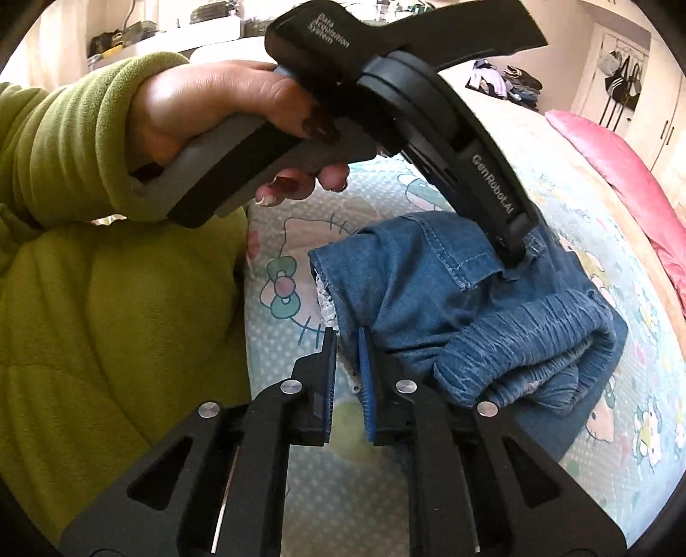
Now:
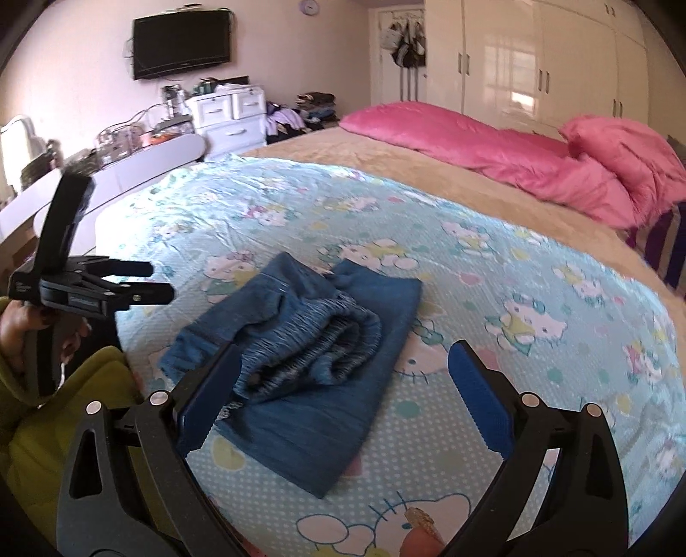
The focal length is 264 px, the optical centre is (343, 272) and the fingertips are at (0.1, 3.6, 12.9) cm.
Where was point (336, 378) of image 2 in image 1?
[567, 410]
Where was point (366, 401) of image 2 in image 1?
[563, 446]
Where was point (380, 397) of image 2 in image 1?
[568, 446]
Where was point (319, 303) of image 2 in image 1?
[587, 301]
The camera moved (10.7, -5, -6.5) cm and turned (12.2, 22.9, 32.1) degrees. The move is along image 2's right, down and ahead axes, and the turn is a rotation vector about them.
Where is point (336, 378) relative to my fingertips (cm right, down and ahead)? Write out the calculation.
Match in image 1: (567, 410)
Lens distortion: too large to triangulate
Depth ≈ 18.6 cm
Right of the camera ≈ -0.5 cm
Down from the camera ≈ 8.0 cm
Offset = (right, down, depth) - fingertips = (-0.5, 8.0, 18.6) - (0.1, 3.6, 12.9) = (-0.6, 4.4, 5.7) cm
Would the fingertips close on that exact spot? no
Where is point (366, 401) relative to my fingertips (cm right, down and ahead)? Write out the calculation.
Match in image 1: (563, 446)
Lens distortion: too large to triangulate
Depth ≈ 19.0 cm
Right of the camera ≈ 1.8 cm
Down from the camera ≈ 10.2 cm
Offset = (right, down, depth) - fingertips = (1.8, 10.2, 19.0) - (0.1, 3.6, 12.9) = (1.7, 6.6, 6.1) cm
Would the fingertips close on that exact spot? no
